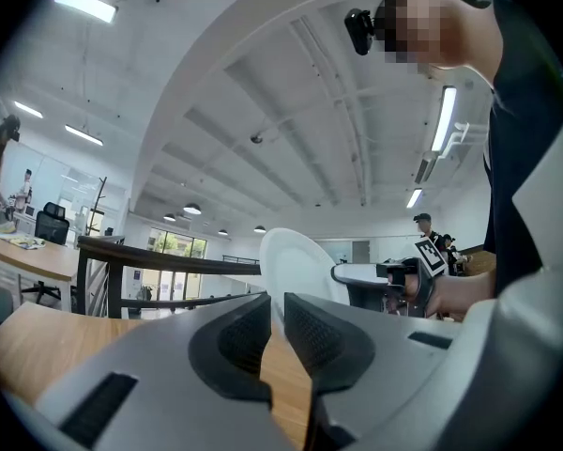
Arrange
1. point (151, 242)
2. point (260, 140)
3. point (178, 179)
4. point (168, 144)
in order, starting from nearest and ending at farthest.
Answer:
1. point (260, 140)
2. point (168, 144)
3. point (178, 179)
4. point (151, 242)

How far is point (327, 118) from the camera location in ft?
7.873

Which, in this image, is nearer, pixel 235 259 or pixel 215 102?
pixel 215 102

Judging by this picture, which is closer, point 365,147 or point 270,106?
point 270,106

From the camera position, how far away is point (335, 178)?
4443 millimetres

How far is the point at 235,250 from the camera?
8.645m

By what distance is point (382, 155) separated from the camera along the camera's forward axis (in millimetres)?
2907

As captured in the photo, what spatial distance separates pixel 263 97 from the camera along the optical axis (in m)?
2.088

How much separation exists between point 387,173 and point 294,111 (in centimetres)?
314.4

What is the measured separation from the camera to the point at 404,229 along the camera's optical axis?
465.1cm

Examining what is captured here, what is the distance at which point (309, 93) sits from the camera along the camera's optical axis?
6.330 feet

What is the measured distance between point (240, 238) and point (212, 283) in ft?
11.308

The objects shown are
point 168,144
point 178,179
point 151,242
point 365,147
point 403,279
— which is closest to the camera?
point 403,279

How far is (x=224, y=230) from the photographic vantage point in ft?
27.872

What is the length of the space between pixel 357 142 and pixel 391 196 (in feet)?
11.353

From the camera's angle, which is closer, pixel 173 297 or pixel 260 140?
pixel 260 140

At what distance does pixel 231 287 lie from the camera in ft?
27.359

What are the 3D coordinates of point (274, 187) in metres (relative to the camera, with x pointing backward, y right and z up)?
(-5.497, -0.276, 1.501)

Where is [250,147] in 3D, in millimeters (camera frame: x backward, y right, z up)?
(-3565, -858, 2157)

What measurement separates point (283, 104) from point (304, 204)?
16.055ft

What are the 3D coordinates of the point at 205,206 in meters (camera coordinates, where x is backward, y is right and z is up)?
(-7.011, -4.015, 1.018)

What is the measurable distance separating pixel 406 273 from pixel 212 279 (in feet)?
32.373

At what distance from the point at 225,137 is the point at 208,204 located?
172.90 inches
